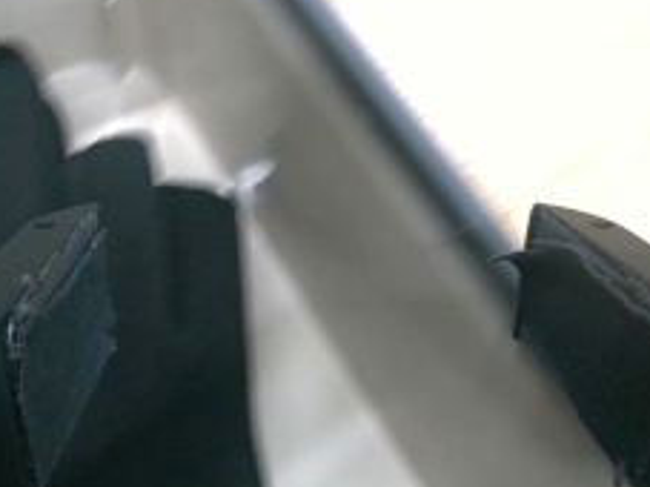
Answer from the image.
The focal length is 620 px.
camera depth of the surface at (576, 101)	0.252 metres.
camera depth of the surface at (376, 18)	0.247 metres.
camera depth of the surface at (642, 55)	0.270 metres.
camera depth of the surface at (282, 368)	0.186 metres.
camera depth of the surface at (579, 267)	0.090 metres.
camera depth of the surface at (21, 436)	0.069 metres.
